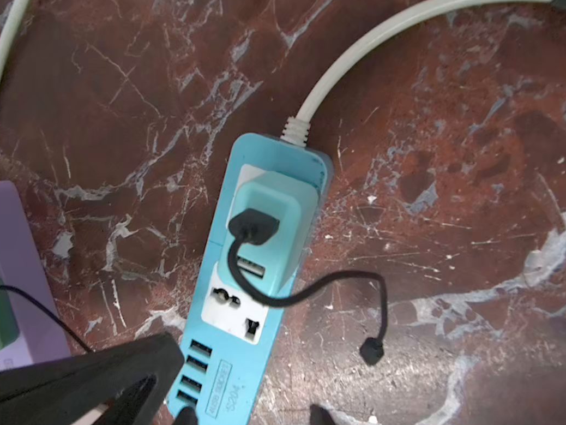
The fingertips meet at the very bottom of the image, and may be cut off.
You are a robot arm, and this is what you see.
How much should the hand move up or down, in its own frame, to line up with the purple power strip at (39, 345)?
Down: 3.9 inches

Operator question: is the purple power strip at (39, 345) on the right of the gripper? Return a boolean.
False

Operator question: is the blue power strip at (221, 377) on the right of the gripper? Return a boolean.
False

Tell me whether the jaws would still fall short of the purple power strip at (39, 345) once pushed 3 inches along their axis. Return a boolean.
True

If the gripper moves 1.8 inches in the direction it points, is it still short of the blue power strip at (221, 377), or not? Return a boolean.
True

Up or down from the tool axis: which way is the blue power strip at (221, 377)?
Down

